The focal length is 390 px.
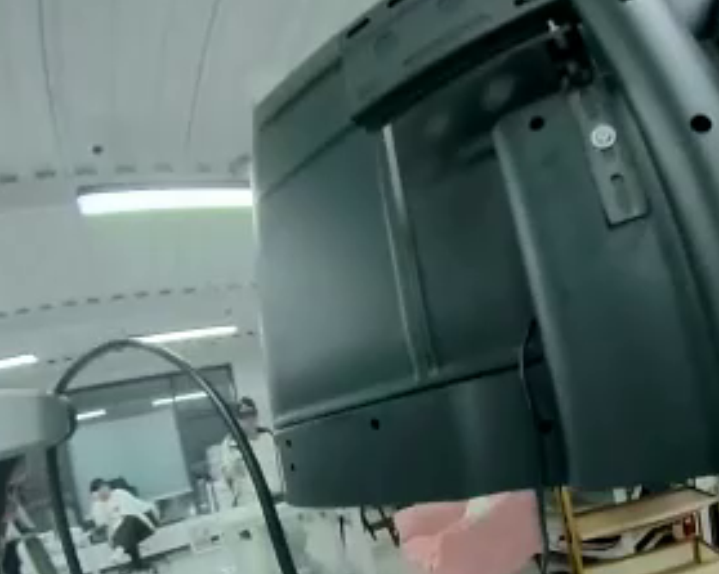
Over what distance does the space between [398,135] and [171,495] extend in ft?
19.142

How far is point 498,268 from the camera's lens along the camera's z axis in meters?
0.324

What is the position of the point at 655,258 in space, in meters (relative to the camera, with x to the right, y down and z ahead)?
(0.189, -0.029, 0.213)

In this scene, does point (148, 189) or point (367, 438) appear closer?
point (367, 438)

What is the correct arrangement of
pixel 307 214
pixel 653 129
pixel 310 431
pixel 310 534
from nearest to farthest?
pixel 653 129 < pixel 310 431 < pixel 307 214 < pixel 310 534

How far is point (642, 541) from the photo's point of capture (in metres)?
1.288

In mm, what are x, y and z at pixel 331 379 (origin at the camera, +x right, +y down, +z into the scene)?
(-34, 103, 440)

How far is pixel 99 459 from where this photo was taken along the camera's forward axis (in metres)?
4.550

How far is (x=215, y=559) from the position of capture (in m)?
3.735

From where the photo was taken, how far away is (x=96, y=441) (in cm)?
462.9

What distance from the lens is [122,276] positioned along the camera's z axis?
11.892ft

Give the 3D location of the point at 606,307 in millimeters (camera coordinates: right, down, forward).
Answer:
(164, 7, 231)

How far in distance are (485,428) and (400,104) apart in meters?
0.287

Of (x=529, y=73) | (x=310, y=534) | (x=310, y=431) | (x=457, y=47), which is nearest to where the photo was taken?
(x=457, y=47)

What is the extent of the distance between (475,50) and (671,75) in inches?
6.89

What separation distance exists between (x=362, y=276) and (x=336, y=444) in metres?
0.181

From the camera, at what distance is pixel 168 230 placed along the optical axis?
3214mm

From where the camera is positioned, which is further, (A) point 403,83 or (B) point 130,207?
(B) point 130,207

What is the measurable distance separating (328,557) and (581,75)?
10.854 feet

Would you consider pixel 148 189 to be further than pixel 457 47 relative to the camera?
Yes

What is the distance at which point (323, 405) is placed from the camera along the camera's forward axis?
434 millimetres

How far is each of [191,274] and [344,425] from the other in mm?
3949

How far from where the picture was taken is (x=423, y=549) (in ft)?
5.102
